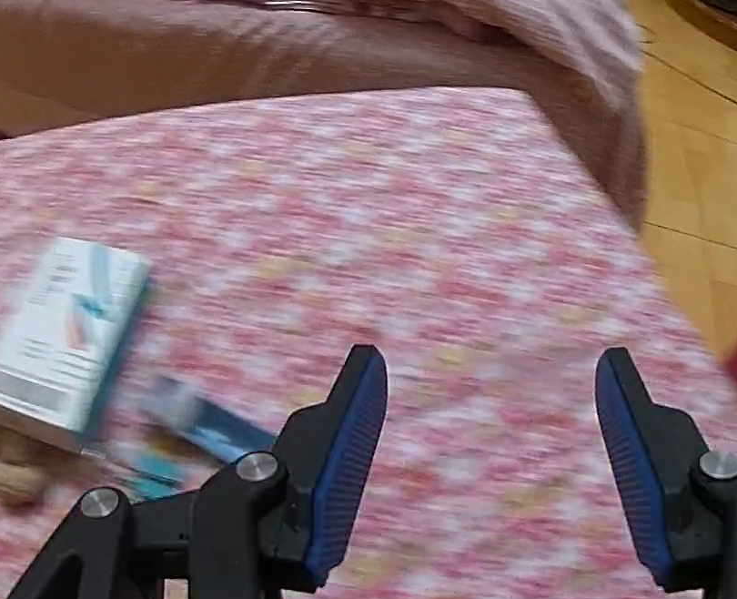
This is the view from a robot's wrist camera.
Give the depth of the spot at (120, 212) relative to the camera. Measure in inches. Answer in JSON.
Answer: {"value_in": 10.6}
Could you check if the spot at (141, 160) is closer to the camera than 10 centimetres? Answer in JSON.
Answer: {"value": false}
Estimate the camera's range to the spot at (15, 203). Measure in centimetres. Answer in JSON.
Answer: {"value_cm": 27.0}
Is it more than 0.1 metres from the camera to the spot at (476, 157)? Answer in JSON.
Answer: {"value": true}
